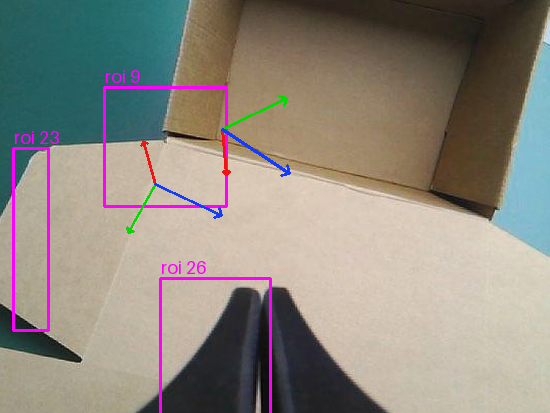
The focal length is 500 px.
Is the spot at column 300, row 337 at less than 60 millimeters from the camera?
No

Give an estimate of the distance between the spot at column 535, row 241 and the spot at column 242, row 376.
487 millimeters

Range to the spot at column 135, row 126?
498 millimeters

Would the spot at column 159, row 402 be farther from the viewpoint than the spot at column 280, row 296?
No

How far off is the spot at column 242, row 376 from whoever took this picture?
82 millimeters

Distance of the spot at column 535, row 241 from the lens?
499 millimeters

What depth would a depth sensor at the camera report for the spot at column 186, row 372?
82 millimeters

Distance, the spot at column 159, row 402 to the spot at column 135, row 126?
456 millimeters

